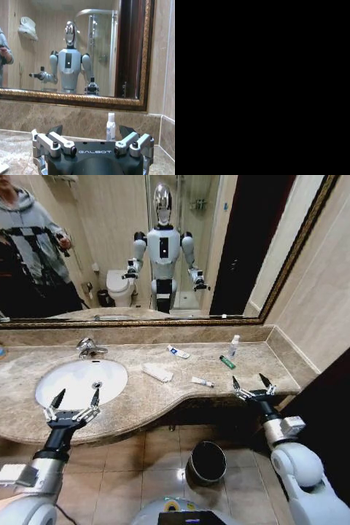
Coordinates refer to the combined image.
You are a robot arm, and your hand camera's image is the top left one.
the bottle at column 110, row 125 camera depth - 20 in
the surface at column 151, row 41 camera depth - 25 in
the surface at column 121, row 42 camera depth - 51 in
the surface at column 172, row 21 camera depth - 24 in
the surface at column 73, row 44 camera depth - 47 in
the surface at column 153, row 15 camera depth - 25 in
